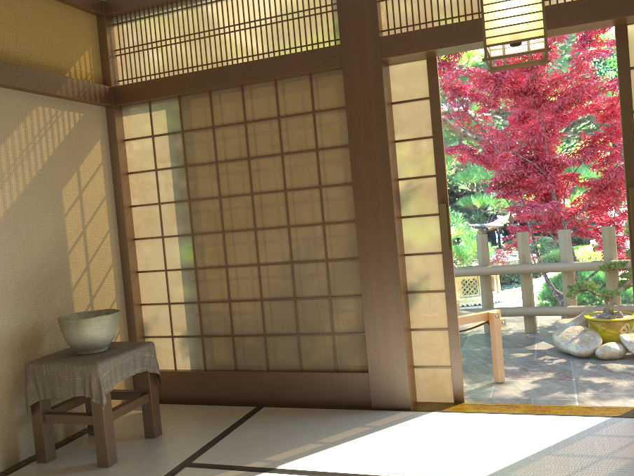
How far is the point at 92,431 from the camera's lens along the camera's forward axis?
4034 mm

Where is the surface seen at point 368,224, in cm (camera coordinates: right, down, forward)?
(33, -9, 401)

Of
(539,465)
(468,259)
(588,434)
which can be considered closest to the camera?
(539,465)

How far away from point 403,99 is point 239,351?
2099 mm

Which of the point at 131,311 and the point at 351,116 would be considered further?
the point at 131,311

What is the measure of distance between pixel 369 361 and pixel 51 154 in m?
2.49

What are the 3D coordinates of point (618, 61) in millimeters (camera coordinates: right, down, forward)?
(1743, -1020, 3620)

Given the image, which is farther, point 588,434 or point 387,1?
point 387,1

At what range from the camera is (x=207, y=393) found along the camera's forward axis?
4559mm

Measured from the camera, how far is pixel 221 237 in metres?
4.48

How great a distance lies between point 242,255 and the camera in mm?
4436

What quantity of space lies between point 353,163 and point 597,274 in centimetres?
687

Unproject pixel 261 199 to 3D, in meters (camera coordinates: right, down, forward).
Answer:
(-0.39, -0.27, 4.35)

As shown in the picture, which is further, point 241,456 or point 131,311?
point 131,311

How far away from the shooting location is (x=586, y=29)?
11.9 feet

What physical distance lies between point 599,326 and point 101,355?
4.15 meters

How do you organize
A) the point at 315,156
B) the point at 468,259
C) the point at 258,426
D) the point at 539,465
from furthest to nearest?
the point at 468,259
the point at 315,156
the point at 258,426
the point at 539,465

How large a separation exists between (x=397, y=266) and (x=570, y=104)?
3780mm

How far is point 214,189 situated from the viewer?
176 inches

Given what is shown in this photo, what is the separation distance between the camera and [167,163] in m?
4.60

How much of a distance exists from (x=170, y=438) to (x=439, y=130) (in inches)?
101

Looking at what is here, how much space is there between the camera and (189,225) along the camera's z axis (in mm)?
4565

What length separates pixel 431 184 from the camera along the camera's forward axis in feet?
13.3
